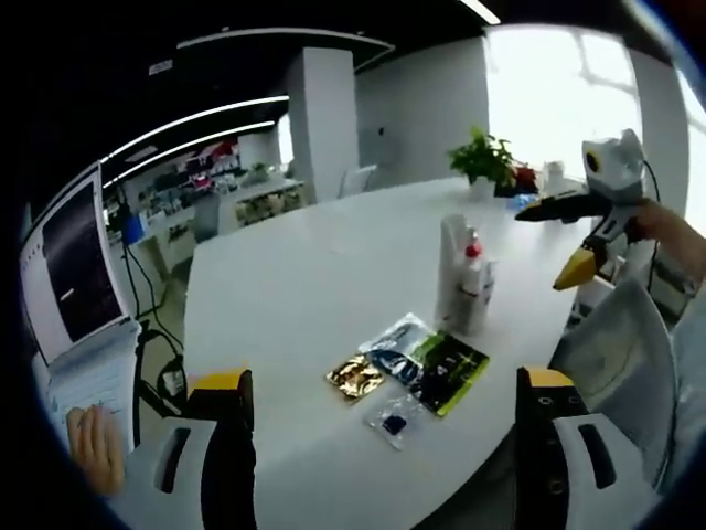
depth at the bottle near (475,285) (millimetres):
292
real distance the sachets near (425,366) to the bottle near (475,285) (millimetres):
128
Euclidean the potted plant near (481,158)–the surface at (233,161) (millimetres):
5499
